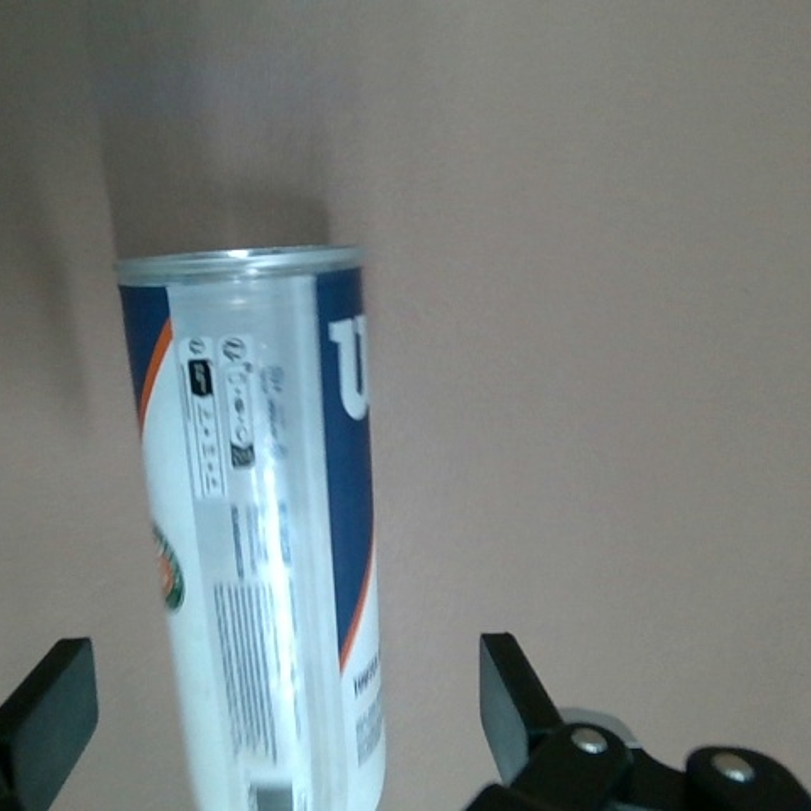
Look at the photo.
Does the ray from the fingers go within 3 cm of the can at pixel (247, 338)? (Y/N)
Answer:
N
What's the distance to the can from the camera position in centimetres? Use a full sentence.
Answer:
The z-distance from the camera to the can is 16.2 cm.
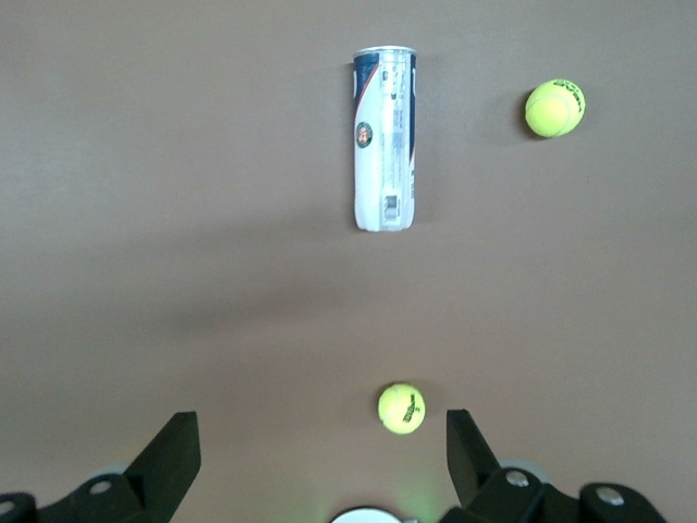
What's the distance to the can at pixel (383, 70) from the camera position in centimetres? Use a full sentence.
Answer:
The z-distance from the camera to the can is 48.0 cm.
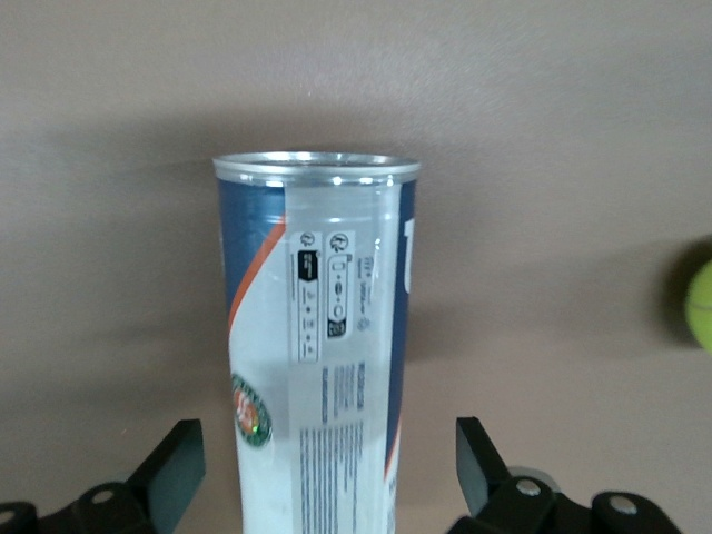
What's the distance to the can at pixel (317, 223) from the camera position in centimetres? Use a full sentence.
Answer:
The z-distance from the camera to the can is 13.7 cm.
